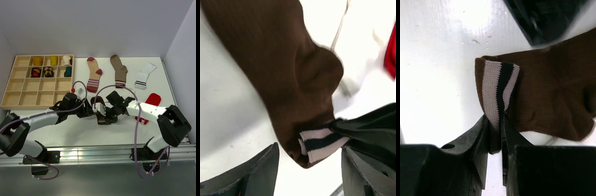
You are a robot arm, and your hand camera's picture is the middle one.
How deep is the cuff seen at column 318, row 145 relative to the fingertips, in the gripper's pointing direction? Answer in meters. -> 0.035
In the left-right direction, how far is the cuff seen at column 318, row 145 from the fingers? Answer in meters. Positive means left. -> -0.005
